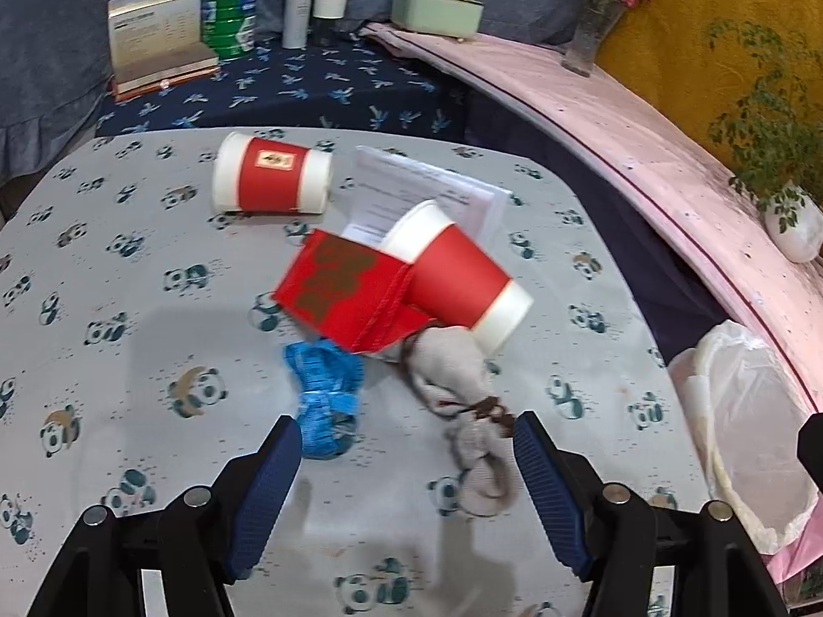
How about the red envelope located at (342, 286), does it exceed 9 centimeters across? No.
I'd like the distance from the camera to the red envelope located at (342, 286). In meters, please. 0.201
